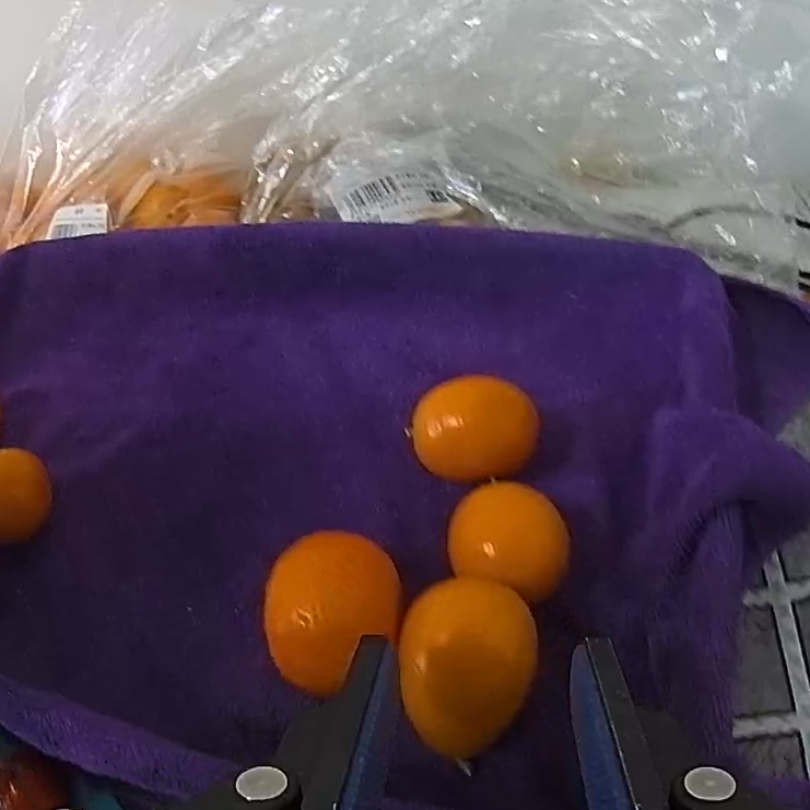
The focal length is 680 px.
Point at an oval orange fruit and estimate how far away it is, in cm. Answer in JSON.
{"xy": [335, 582], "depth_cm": 14.7}
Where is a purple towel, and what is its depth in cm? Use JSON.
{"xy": [212, 395], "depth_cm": 23.7}
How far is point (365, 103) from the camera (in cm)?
28.5
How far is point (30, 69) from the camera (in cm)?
30.6
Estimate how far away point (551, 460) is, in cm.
20.6
